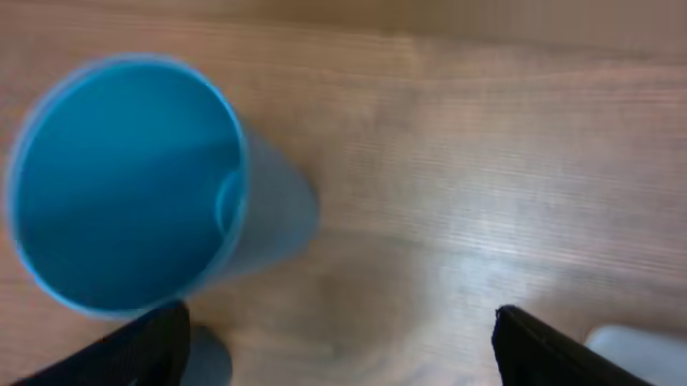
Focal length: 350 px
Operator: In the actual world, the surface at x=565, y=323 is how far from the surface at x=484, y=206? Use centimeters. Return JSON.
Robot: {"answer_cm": 10.0}
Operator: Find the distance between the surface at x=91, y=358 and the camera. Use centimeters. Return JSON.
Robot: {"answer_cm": 6.2}
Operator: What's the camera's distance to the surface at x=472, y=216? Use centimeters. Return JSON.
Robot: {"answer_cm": 26.7}
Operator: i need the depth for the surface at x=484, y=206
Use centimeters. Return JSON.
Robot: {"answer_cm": 26.7}
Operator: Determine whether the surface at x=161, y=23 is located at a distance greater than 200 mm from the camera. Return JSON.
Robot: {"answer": true}
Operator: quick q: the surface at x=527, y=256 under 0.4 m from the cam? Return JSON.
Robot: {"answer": true}
